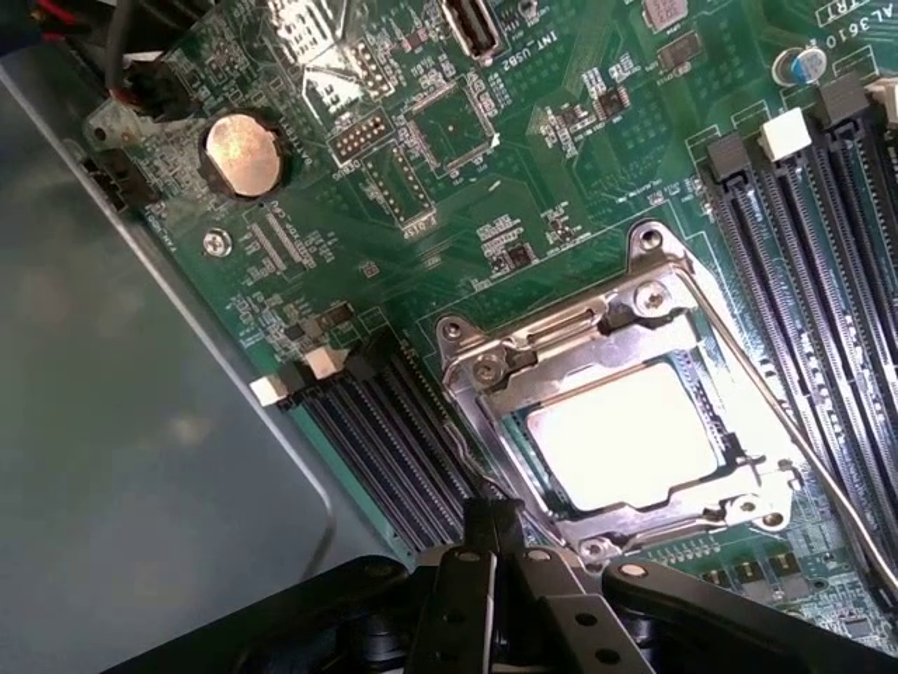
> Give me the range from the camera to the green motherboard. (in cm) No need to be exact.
14
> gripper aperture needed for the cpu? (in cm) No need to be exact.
4
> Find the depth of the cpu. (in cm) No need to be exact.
15
